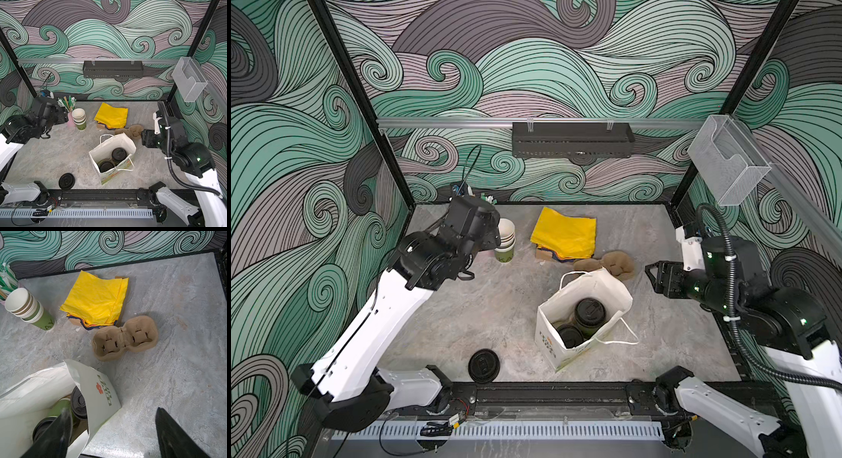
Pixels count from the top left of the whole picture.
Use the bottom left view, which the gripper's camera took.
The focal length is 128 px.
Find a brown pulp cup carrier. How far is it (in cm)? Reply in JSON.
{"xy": [124, 338], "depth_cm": 42.1}
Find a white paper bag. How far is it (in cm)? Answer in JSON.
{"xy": [99, 386], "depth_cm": 29.2}
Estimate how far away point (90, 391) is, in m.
0.239
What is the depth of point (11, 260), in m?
0.687
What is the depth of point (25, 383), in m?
0.226
